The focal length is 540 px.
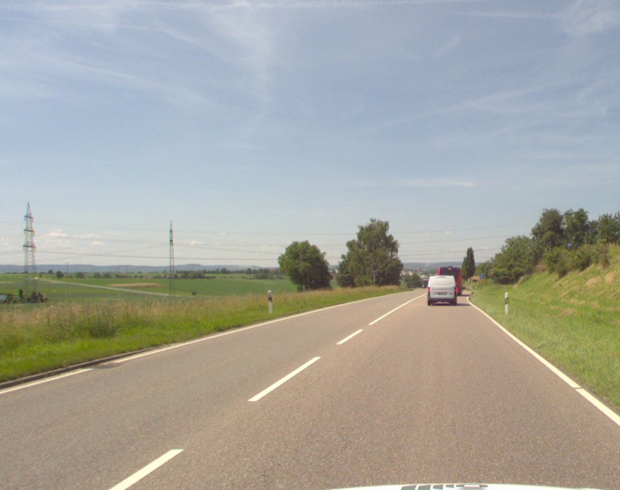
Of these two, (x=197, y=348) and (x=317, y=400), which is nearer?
(x=317, y=400)

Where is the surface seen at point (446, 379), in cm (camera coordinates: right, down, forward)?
(211, 201, 792)

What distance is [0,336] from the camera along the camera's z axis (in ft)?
42.5

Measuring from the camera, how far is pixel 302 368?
9.61 meters

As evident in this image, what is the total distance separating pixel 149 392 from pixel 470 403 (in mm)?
4547

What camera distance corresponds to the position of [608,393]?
6.11 m

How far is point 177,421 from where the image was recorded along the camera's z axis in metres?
6.34

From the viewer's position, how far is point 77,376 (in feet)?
32.3

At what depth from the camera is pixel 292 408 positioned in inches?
259

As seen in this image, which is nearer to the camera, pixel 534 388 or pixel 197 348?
pixel 534 388

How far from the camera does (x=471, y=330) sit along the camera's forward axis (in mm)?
15966

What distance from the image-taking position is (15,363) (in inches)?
405

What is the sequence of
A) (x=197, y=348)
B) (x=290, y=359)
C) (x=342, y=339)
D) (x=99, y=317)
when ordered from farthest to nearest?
(x=99, y=317)
(x=342, y=339)
(x=197, y=348)
(x=290, y=359)

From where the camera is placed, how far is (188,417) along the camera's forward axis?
6475 mm

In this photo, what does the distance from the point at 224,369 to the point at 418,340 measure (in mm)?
5470

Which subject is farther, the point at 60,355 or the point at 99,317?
the point at 99,317

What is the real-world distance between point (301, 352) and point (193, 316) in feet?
33.3

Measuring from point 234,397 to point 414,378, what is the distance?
2614mm

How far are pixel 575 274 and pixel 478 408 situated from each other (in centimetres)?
3200

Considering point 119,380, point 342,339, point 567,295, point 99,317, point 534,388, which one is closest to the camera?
point 534,388

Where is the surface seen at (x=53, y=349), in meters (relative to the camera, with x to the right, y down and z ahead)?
(-4.58, 1.97, 11.48)

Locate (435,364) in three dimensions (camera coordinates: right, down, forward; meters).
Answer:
(2.26, 2.09, 9.27)

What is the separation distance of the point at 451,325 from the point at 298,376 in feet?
34.4
